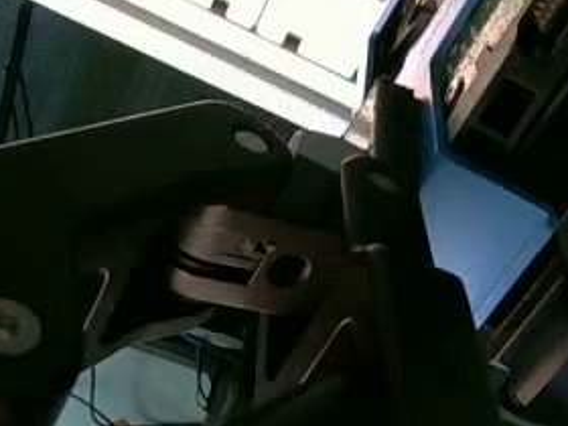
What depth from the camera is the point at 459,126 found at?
0.124 m

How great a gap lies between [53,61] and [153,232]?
4.205 feet

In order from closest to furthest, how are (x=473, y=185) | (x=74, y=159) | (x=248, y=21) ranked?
(x=74, y=159), (x=473, y=185), (x=248, y=21)

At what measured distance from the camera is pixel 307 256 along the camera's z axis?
10.9 centimetres

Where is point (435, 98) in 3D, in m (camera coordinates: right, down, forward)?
(0.027, -0.020, 0.141)

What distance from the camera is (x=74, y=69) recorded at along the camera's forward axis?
1316 millimetres

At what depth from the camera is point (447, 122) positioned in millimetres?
132

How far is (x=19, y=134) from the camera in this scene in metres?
1.337

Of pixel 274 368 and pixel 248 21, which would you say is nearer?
pixel 274 368

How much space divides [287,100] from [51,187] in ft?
1.157

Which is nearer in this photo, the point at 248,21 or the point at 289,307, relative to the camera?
the point at 289,307

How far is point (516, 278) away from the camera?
131 mm

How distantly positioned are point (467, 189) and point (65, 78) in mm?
1272

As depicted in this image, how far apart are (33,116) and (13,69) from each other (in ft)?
0.614

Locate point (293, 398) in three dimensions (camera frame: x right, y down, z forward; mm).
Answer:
(1, 18, 80)

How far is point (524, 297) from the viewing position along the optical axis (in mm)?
133

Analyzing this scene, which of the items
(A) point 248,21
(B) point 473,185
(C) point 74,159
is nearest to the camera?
(C) point 74,159

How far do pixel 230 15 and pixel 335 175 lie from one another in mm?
318

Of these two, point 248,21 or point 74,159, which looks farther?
point 248,21

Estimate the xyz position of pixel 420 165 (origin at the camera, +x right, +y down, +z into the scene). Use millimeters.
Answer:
(22, -8, 127)

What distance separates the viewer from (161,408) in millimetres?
1508

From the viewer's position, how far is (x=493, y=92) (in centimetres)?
11.8
